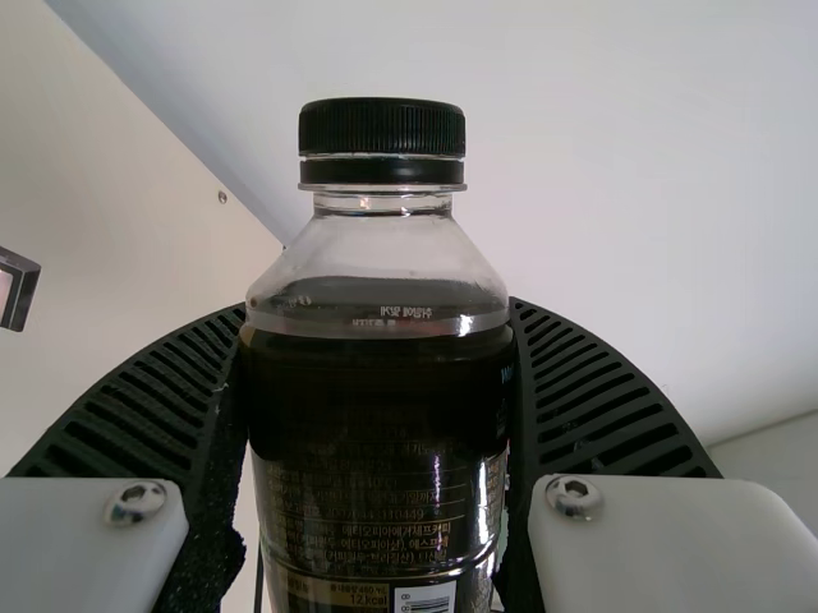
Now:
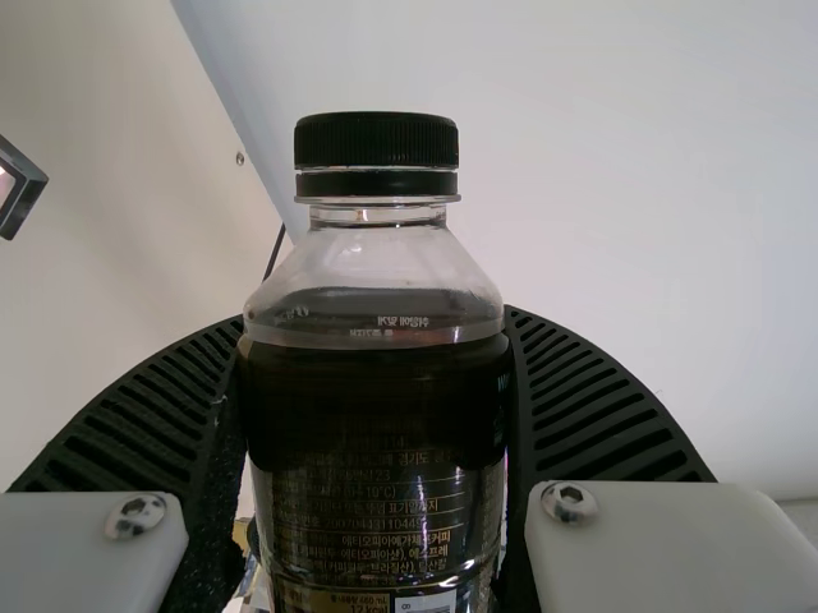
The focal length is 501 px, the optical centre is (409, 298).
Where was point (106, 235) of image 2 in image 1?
[112, 303]
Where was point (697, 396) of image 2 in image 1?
[744, 308]
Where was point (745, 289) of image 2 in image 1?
[761, 186]
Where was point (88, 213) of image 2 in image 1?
[89, 288]
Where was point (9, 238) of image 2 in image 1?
[19, 330]
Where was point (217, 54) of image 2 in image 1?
[175, 106]
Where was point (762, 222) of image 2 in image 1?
[757, 113]
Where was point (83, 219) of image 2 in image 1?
[86, 294]
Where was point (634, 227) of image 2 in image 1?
[625, 156]
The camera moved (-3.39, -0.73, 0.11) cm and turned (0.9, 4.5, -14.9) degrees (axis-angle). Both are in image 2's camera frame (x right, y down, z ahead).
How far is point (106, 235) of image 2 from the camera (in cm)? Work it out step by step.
Same point in image 1: (112, 303)
Lens distortion: small
Corrected for the turn = (112, 303) rotated by (-0.9, -4.5, 14.9) degrees = (65, 226)
Shift in x = 65 − 106 = -41 px
Pixels from centre = 65 − 409 = -344 px
Depth = (focal length × move right − pixels from centre × move ahead) ÷ shift = (501 × (-3.39) − (-344) × 0.11) ÷ (-41) = (-1698.39 − (-37.84)) ÷ (-41) = -1660.55 ÷ (-41) = 40.5 cm
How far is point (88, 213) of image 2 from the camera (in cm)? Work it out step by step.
Same point in image 1: (89, 288)
Lens distortion: small
Corrected for the turn = (89, 288) rotated by (-0.9, -4.5, 14.9) degrees = (45, 204)
Shift in x = 45 − 88 = -43 px
Pixels from centre = 45 − 409 = -364 px
Depth = (focal length × move right − pixels from centre × move ahead) ÷ shift = (501 × (-3.39) − (-364) × 0.11) ÷ (-43) = (-1698.39 − (-40.04)) ÷ (-43) = -1658.35 ÷ (-43) = 38.6 cm
